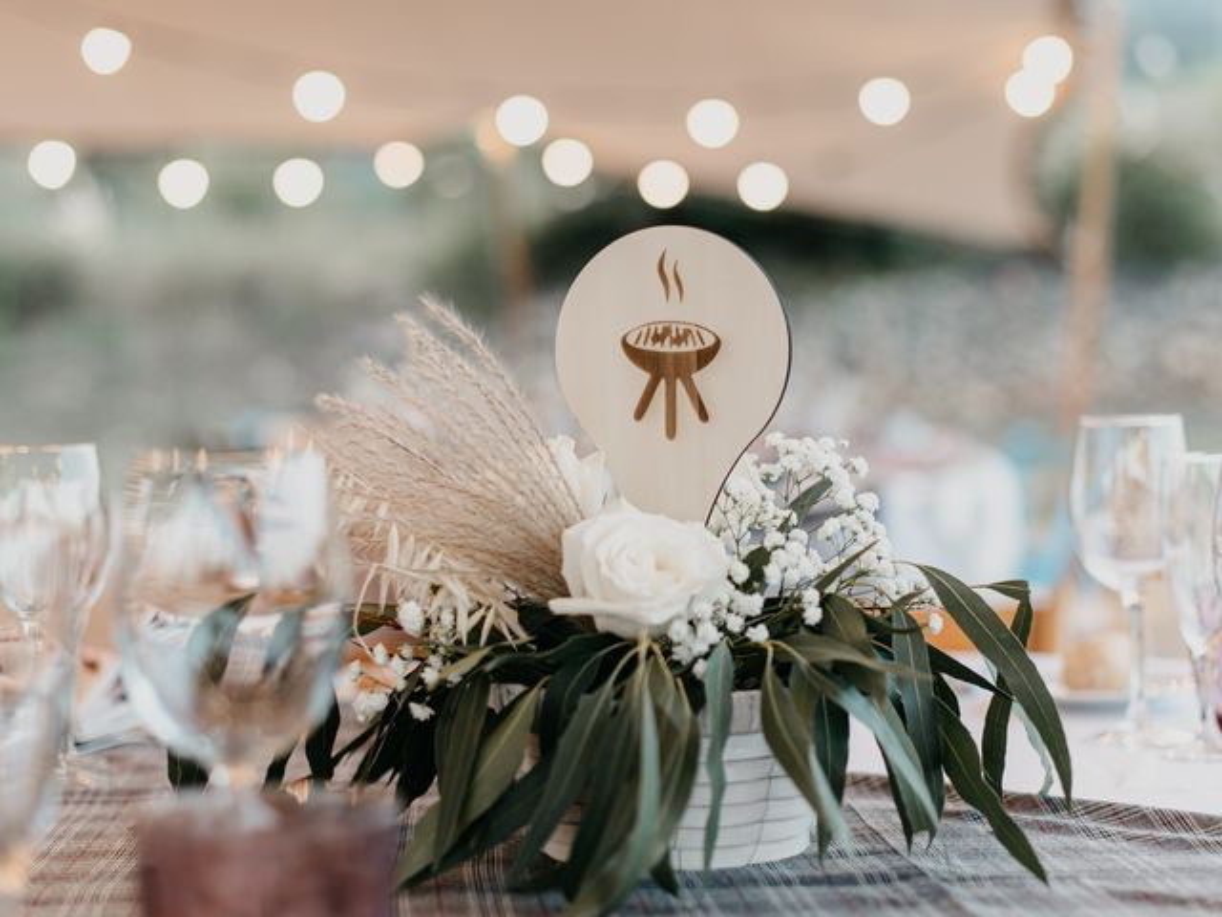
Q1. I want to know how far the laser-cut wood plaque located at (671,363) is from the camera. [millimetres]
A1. 1153 mm

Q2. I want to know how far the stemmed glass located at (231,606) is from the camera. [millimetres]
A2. 956 mm

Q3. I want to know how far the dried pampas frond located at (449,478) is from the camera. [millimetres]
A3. 1098 mm

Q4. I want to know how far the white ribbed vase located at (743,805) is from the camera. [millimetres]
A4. 1076 mm

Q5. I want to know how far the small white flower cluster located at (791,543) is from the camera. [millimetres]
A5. 1108 mm

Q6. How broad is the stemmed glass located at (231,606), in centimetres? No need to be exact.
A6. 9 cm

